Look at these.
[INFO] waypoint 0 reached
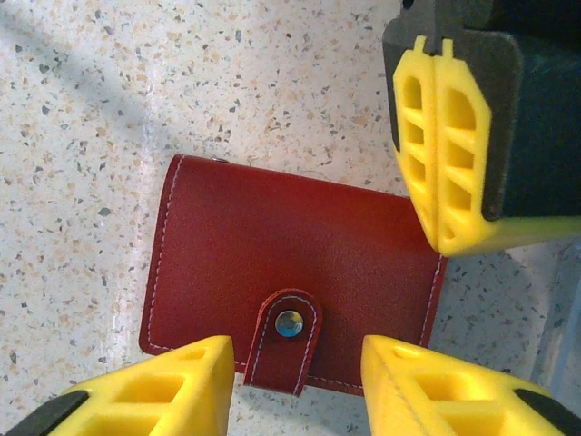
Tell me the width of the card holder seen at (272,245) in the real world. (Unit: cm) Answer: 10.2 cm
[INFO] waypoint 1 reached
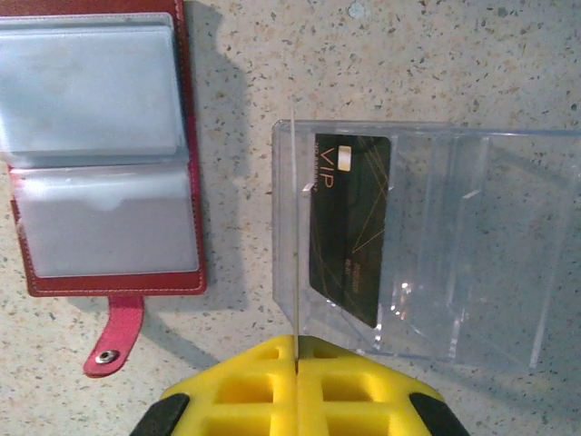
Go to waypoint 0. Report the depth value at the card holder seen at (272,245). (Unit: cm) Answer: 12.4 cm
